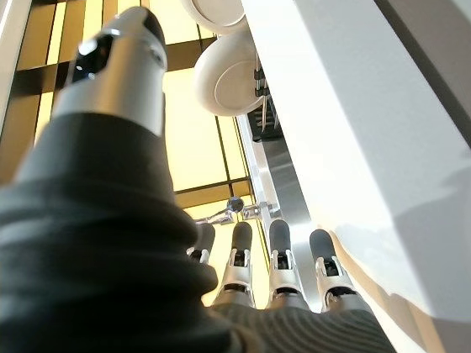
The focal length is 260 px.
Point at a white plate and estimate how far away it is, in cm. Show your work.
Location: (224, 84)
Opposite edges: (220, 37), (231, 115)
Apparent size = √((231 - 220)² + (115 - 37)²) = 79 px
Physical size ≈ 15.3 cm
Distance from the camera = focal length × physical size / apparent size = 260 × 15.3 / 79 = 50.4 cm
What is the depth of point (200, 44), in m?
0.976
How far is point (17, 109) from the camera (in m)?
0.946
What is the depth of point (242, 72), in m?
0.482
